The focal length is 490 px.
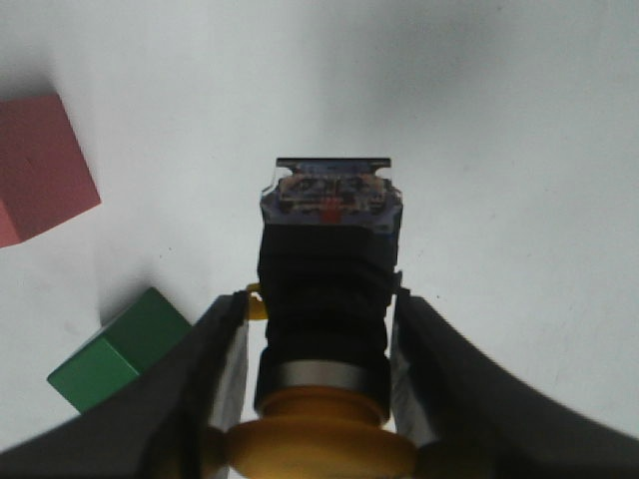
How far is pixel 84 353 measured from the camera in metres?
0.24

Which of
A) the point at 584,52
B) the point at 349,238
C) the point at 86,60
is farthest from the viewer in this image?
the point at 86,60

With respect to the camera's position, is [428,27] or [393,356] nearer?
[393,356]

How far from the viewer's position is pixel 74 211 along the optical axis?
251 mm

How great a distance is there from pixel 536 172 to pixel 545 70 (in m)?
0.04

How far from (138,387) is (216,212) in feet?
0.62

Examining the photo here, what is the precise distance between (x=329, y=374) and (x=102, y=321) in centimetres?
24.7

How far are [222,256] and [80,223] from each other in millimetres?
84

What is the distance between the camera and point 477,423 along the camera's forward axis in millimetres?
67

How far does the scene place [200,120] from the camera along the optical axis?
9.63 inches

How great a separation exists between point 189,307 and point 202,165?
8.6 cm

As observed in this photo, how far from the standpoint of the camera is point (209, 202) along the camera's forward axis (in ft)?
0.85

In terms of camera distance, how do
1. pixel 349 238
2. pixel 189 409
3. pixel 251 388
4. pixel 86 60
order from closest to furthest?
pixel 189 409
pixel 349 238
pixel 86 60
pixel 251 388

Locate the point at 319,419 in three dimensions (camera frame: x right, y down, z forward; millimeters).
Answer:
(0, 35, 85)

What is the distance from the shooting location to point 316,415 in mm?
94

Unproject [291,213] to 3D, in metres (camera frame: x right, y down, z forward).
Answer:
(-0.007, -0.001, 0.120)

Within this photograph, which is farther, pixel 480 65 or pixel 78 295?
pixel 78 295

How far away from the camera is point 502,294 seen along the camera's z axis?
242 mm

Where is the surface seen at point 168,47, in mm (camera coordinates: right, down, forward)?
(-73, -81, 236)

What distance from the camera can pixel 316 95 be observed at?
228 millimetres

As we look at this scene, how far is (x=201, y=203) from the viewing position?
260 mm

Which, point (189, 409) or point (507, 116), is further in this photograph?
point (507, 116)

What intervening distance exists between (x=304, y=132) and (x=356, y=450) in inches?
6.86
